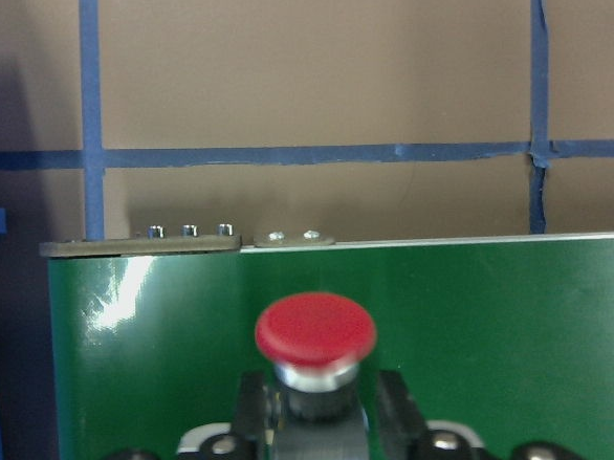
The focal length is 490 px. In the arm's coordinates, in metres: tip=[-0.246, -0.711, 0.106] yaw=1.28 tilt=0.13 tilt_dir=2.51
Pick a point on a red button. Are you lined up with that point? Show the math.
Red button: pixel (310, 330)
Spot straight below the gripper: (319, 401)
Error right in the picture ≈ -0.001 m
Error up in the picture ≈ 0.022 m
Picture right, in the arm's axes = (cos(yaw), sin(yaw)) = (cos(1.28), sin(1.28)) = (0.287, 0.958)
Picture up, in the arm's axes = (-sin(yaw), cos(yaw)) = (-0.958, 0.287)
Move = error right * picture right + error up * picture up = -0.001 * (0.287, 0.958) + 0.022 * (-0.958, 0.287) = (-0.021, 0.005) m
Target = tip + move = (-0.246, -0.711) + (-0.021, 0.005) = (-0.267, -0.706) m
Length of the move = sqrt((-0.021)^2 + 0.005^2) = 0.022 m
Lined up (within 0.02 m)? 0.022 >= 0.02, so no
